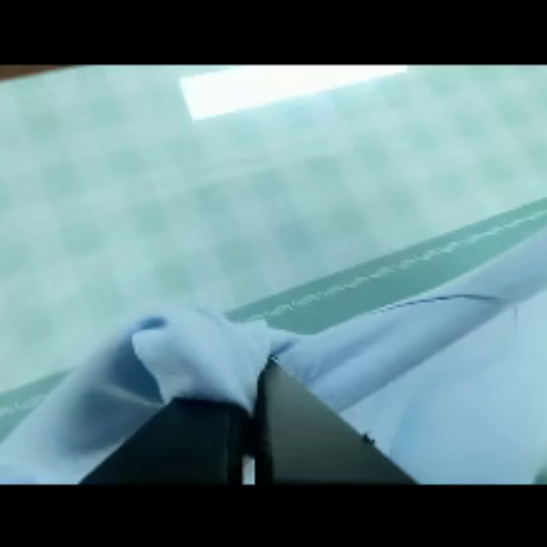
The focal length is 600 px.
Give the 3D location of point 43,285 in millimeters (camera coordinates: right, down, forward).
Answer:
(-242, 13, 624)

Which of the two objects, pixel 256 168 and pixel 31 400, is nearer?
pixel 31 400

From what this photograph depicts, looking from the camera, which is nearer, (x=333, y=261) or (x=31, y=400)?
(x=31, y=400)

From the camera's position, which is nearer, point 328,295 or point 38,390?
point 38,390

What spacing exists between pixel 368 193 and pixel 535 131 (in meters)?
0.28

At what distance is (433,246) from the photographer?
73.7 centimetres

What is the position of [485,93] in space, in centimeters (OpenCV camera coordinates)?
(29.5, -25.0, 84.8)

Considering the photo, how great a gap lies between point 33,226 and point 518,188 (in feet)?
1.98

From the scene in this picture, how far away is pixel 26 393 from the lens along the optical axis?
578 millimetres

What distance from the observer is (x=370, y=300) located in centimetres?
69.2

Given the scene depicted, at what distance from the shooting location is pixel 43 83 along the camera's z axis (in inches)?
28.45

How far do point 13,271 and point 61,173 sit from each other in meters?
0.13

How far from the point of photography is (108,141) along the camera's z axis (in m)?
0.71

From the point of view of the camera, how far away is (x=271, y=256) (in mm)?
690

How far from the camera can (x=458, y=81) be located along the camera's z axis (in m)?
0.85

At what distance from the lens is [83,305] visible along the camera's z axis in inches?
24.57

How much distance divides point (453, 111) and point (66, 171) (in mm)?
513

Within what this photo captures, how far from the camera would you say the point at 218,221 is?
69.5 centimetres

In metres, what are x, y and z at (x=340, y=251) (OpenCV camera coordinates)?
(0.079, -0.026, 0.710)

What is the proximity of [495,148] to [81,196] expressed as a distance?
1.770ft

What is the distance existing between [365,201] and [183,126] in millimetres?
242
